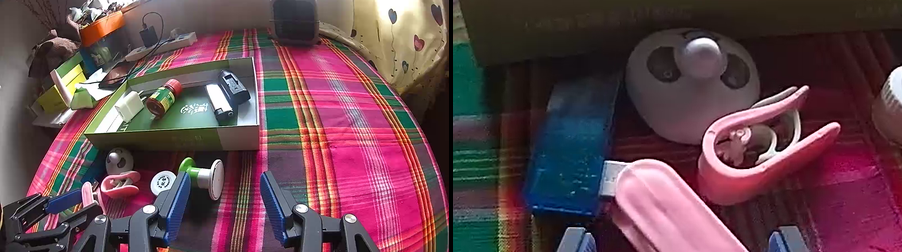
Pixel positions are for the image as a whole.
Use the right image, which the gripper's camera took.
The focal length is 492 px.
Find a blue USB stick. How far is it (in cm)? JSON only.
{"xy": [573, 146], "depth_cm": 14.0}
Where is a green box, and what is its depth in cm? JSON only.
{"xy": [728, 7], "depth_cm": 17.4}
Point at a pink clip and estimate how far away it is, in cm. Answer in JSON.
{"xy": [760, 142], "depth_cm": 14.7}
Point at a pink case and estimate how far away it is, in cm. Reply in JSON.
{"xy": [680, 251], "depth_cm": 11.5}
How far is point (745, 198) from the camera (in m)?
0.144
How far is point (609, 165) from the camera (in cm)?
13.9
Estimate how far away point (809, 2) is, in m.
0.180
